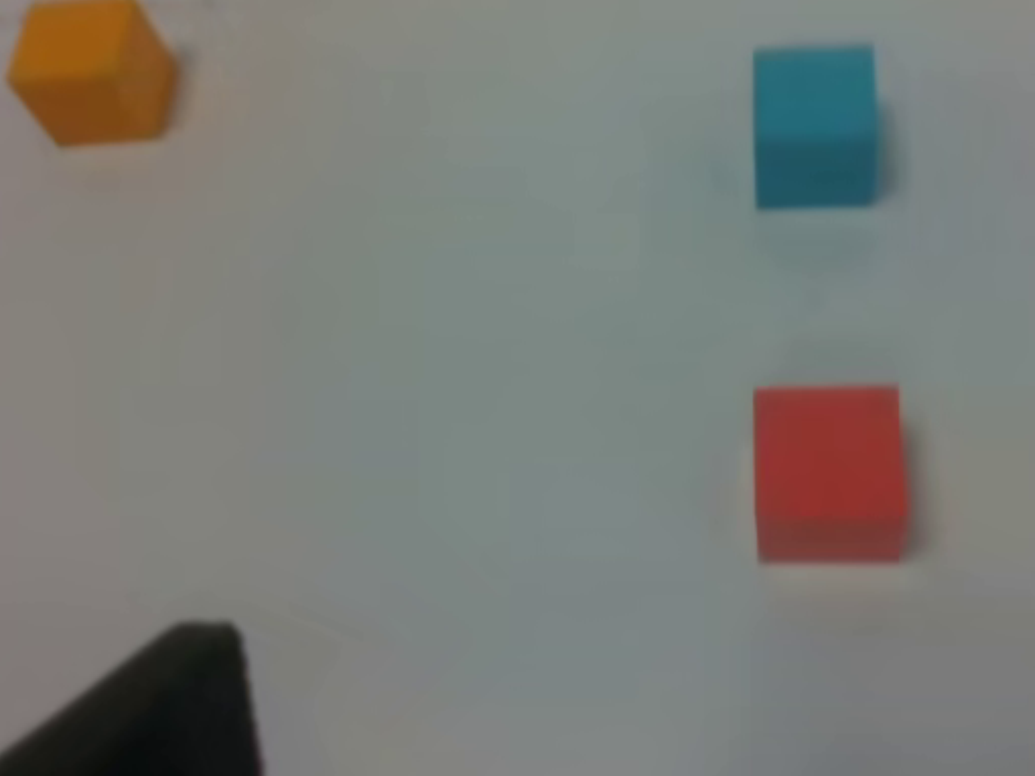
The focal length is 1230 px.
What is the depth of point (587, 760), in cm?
32.9
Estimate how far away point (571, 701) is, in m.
0.338
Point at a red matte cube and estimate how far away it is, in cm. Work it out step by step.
Pixel: (831, 454)
Edges: (832, 389), (832, 561)
Apparent size = 561 - 389 = 172 px
Real size ~ 4.8 cm
Distance from the camera = focal length * real size / apparent size = 1230 * 4.8 / 172 = 34.3 cm
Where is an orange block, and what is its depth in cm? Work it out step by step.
Pixel: (92, 70)
Edges: (8, 76), (174, 65)
Apparent size = sqrt((174 - 8)**2 + (76 - 65)**2) = 166 px
Real size ~ 5.9 cm
Distance from the camera = focal length * real size / apparent size = 1230 * 5.9 / 166 = 43.7 cm
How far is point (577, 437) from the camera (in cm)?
38.1
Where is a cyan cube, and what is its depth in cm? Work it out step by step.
Pixel: (816, 94)
Edges: (816, 47), (816, 206)
Apparent size = 206 - 47 = 159 px
Real size ~ 5.2 cm
Distance from the camera = focal length * real size / apparent size = 1230 * 5.2 / 159 = 40.2 cm
